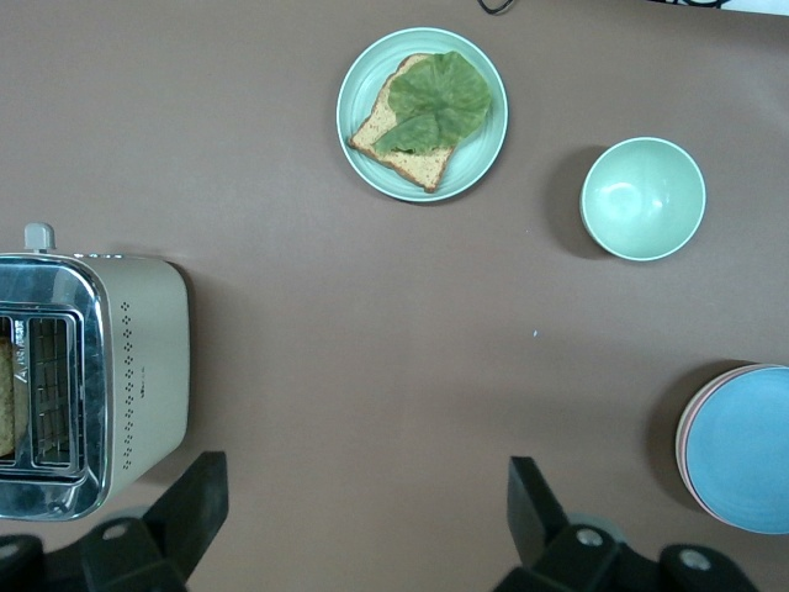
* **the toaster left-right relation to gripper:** Left
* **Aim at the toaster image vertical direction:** Up
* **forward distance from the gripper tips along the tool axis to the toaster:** 26.9 centimeters
